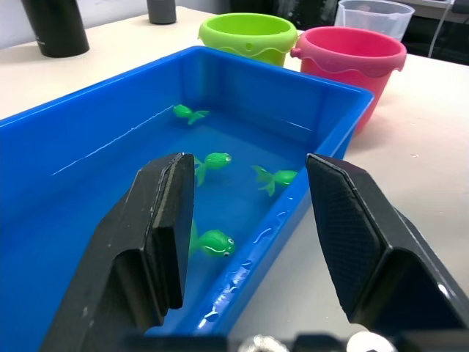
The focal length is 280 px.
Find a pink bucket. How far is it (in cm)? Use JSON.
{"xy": [357, 67], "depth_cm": 26.0}
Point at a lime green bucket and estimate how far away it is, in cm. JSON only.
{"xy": [258, 42], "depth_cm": 28.7}
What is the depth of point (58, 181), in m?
0.227
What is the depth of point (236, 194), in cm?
22.3
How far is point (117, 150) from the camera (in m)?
0.261
